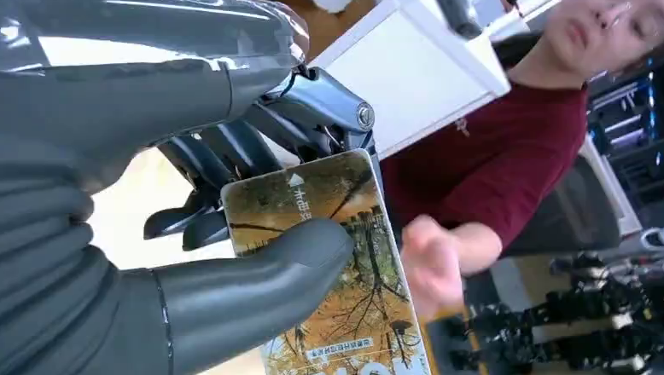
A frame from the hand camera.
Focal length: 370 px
Operator: Estimate depth: point 463,36. Report lengths in centimeters. A rough figure will do. Number only.
Robot: 32
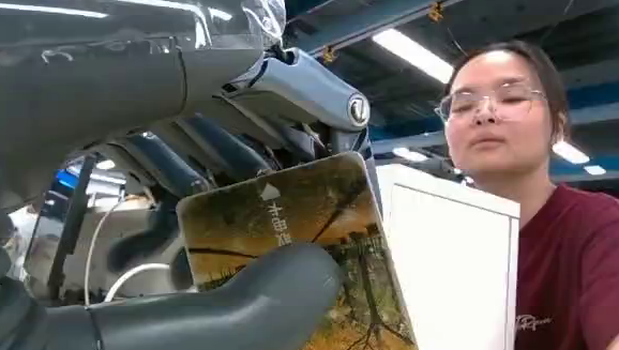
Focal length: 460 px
Operator: Estimate depth: point 413,192. Report lengths in centimeters. A rough figure will do. Number only.
Robot: 40
